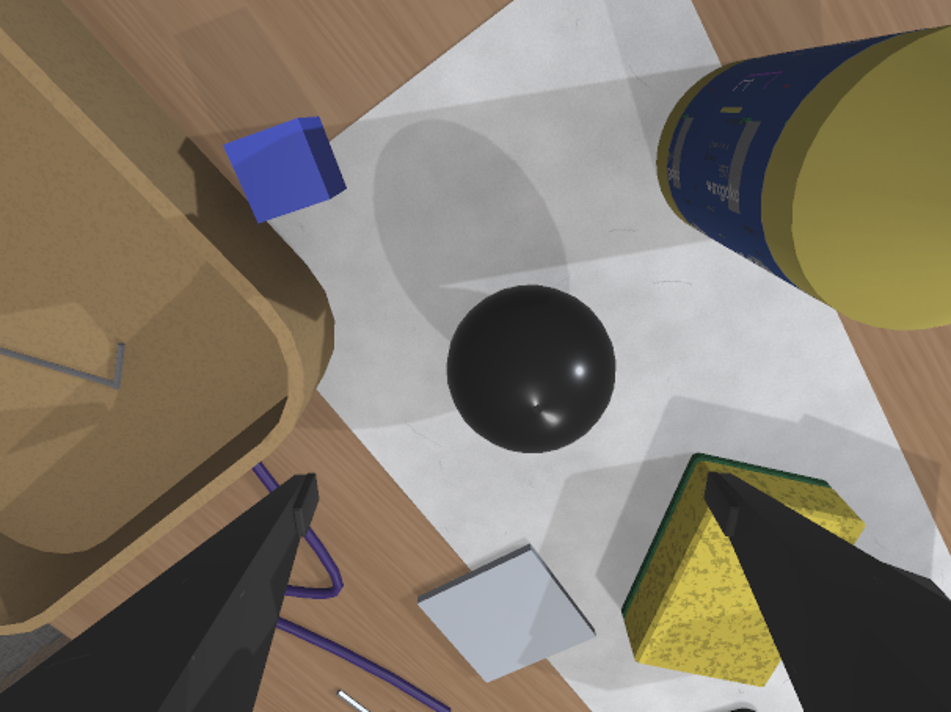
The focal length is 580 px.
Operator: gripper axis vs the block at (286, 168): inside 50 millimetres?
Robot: nope
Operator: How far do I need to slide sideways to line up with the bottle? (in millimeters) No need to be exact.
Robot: 66 right
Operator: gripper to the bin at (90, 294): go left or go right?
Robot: left
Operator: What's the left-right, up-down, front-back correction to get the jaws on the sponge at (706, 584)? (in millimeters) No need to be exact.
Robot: 102 right, 120 down, 82 forward
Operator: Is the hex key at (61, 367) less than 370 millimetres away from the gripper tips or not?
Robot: yep
